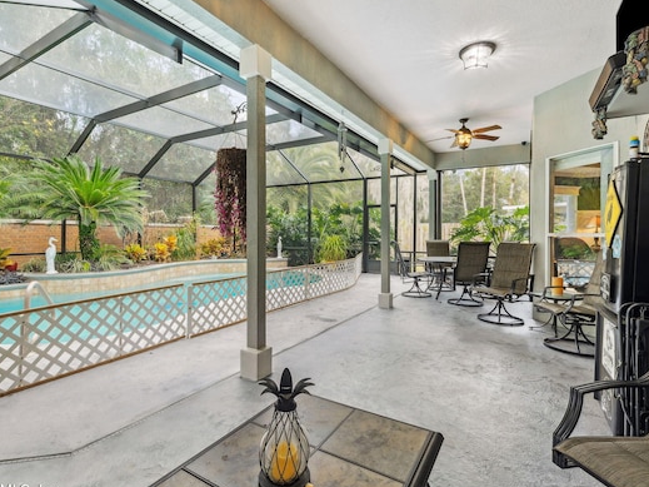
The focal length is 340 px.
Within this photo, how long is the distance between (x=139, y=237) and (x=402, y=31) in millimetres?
9028

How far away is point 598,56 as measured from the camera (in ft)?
12.6

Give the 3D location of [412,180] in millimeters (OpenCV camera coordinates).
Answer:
(2471, -1766, 9626)

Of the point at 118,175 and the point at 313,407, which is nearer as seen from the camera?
the point at 313,407

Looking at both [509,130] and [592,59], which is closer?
[592,59]

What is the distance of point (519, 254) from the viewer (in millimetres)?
5137

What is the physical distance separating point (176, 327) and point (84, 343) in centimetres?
98

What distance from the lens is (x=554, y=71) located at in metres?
4.22

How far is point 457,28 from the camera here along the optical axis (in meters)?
3.24

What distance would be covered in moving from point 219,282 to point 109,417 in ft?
8.02

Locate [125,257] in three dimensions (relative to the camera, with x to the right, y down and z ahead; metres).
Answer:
(-5.13, 0.36, 8.64)

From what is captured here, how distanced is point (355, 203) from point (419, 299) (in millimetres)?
4577

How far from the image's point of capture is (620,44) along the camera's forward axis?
8.53 ft

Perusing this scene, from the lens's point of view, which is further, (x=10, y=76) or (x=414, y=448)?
(x=10, y=76)

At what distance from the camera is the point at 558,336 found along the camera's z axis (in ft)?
13.9

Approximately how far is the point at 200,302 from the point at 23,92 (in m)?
5.61

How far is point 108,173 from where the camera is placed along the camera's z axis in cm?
762

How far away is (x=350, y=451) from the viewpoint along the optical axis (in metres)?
1.25

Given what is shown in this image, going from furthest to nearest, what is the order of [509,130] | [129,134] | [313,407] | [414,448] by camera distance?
[129,134], [509,130], [313,407], [414,448]

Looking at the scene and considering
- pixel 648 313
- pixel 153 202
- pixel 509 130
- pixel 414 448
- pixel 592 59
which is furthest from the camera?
pixel 153 202

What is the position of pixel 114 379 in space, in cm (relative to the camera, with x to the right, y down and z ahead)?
(-179, 116, 284)

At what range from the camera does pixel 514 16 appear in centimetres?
308

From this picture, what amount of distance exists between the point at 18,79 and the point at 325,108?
5515 millimetres
